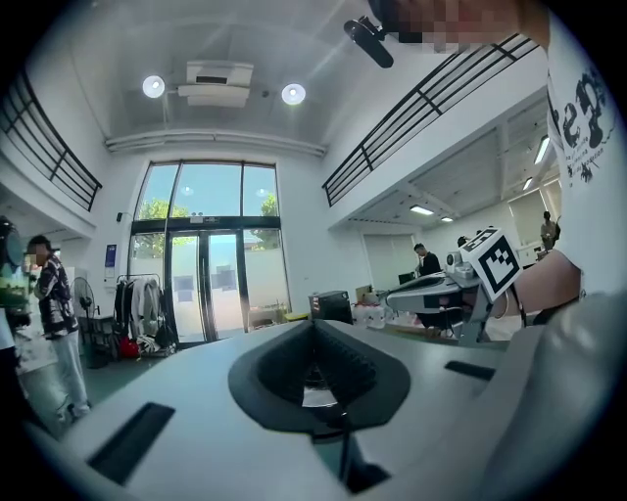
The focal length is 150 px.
[INFO] depth at pixel (266,207): 390 centimeters
[INFO] pixel (194,210) camera range: 305 centimeters
[INFO] pixel (378,142) z-depth: 265 centimeters
[INFO] camera depth of pixel (366,171): 303 centimeters
